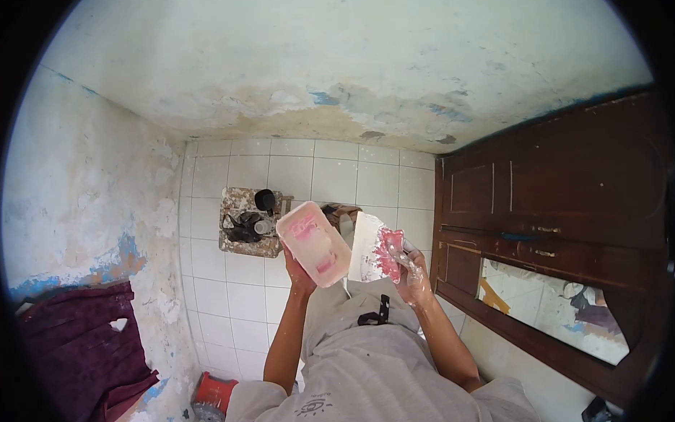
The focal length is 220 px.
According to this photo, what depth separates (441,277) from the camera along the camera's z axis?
4.619ft

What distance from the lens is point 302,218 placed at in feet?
1.800

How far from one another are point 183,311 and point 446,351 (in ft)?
6.091

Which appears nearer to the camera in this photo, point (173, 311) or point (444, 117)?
point (444, 117)

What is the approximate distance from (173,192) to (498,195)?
2.058 meters

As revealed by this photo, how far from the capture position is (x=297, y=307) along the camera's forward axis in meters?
0.482

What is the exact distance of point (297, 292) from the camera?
49.8 cm

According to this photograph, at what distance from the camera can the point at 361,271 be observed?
37.5 centimetres

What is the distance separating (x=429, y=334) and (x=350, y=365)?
17.4cm

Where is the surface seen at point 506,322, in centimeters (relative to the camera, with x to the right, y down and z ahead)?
(81.8, 53.0, 74.0)

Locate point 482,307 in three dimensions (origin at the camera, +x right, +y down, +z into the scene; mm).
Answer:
(805, 526, 954)

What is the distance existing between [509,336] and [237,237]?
134.4 cm

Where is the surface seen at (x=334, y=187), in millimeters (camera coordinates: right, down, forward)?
(-23, -156, 1473)

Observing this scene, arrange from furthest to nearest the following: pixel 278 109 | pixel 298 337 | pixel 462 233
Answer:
pixel 462 233 → pixel 278 109 → pixel 298 337

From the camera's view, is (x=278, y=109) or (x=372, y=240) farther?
(x=278, y=109)

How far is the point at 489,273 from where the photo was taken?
5.210 feet

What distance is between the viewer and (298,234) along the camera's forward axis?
54.3 cm

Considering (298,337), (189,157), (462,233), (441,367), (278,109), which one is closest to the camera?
(441,367)

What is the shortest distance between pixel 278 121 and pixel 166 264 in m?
1.226

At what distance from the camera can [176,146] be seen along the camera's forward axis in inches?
49.03

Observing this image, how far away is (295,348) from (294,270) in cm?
18.9

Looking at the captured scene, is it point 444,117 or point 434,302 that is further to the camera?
point 444,117

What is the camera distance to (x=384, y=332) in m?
0.418
